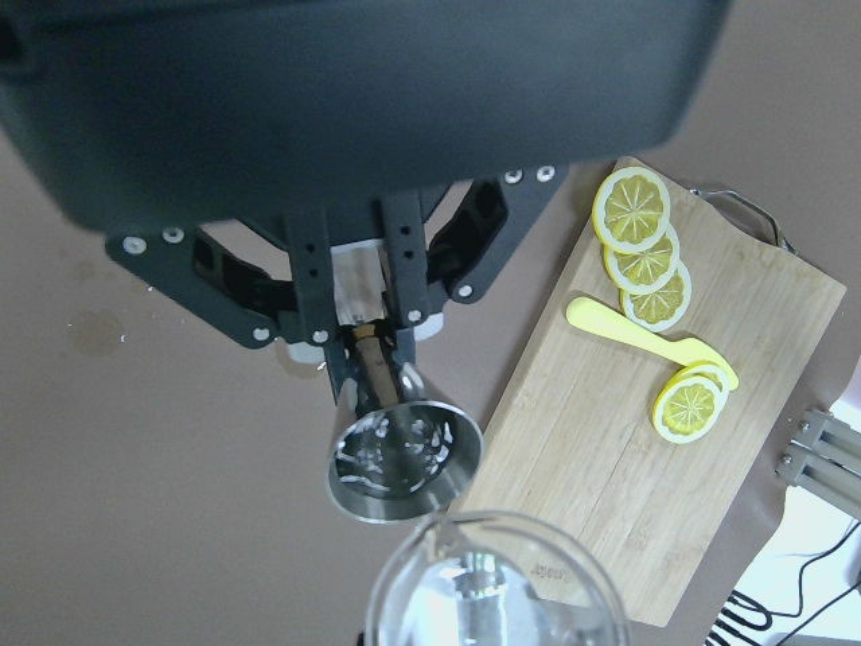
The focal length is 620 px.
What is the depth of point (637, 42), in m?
0.069
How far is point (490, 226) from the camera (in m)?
0.199
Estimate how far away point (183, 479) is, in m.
0.410
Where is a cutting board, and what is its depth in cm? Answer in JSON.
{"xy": [579, 460], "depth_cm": 47.7}
